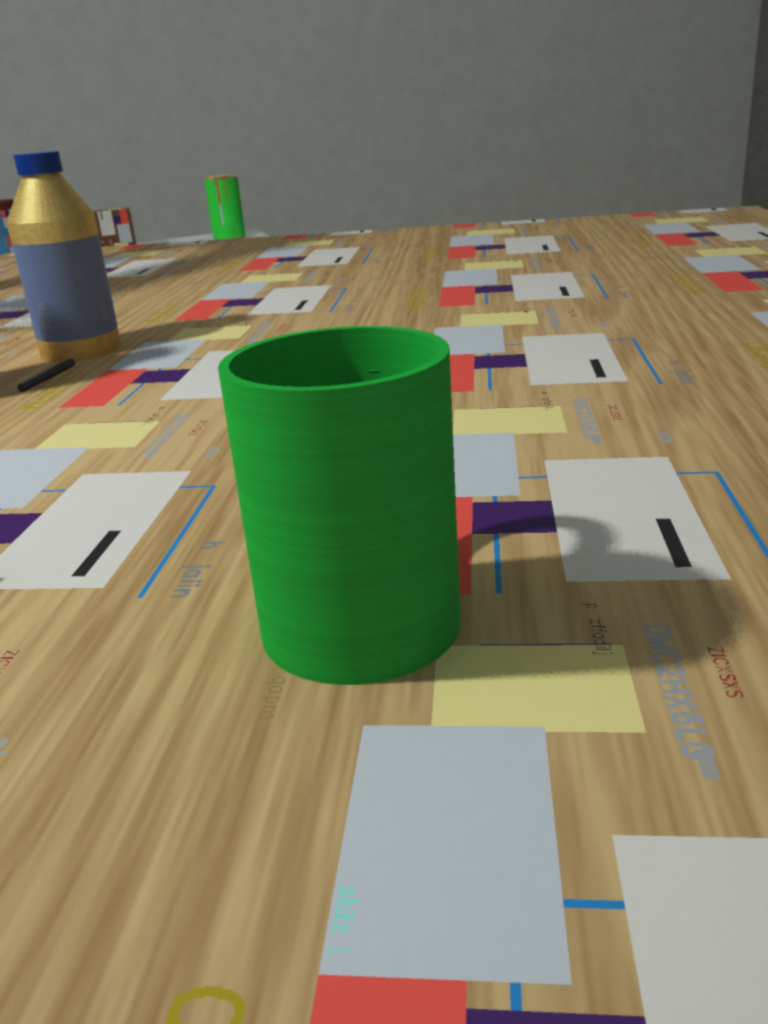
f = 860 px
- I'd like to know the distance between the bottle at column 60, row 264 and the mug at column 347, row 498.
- ~46.0 cm
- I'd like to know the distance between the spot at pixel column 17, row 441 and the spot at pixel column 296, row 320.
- ~28.0 cm
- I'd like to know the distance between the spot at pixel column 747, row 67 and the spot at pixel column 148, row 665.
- ~501.1 cm
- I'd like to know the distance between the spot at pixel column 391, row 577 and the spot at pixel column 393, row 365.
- ~7.2 cm
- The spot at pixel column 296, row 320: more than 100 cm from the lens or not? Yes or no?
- no
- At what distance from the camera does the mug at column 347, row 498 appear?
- ~22.9 cm
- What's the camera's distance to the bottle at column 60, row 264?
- ~60.0 cm
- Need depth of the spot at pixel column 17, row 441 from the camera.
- ~47.7 cm
